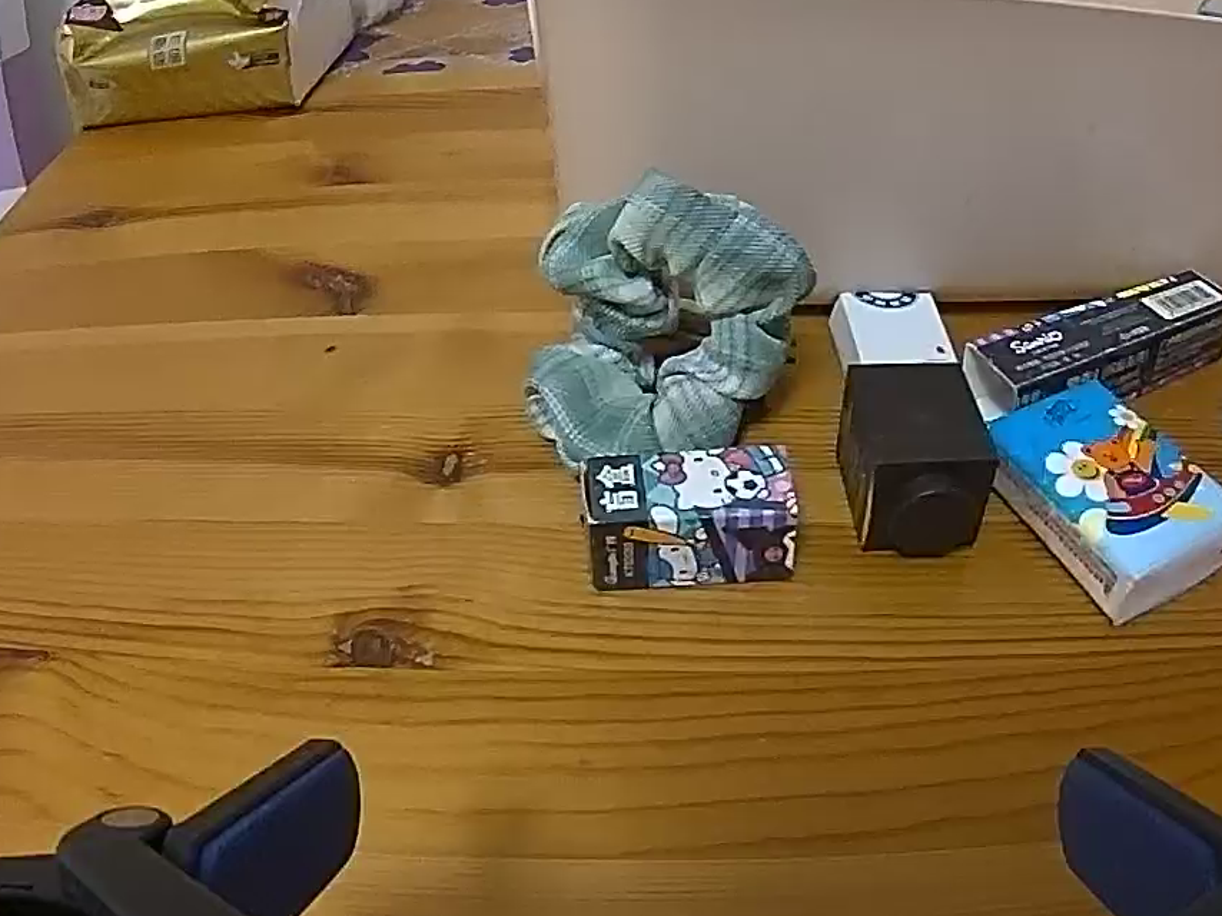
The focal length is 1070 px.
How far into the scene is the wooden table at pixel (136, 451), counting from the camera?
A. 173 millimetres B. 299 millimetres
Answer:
B
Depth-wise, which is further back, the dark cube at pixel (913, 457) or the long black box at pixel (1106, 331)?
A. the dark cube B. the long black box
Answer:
B
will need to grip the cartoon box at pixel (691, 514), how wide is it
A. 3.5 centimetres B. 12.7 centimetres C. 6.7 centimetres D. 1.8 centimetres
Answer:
A
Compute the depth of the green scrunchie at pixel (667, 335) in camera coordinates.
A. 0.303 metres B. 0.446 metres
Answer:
A
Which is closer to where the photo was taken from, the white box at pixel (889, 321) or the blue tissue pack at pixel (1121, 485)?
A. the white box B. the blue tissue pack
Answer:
B
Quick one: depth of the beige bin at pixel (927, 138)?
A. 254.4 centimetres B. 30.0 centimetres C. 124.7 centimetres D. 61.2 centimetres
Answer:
B
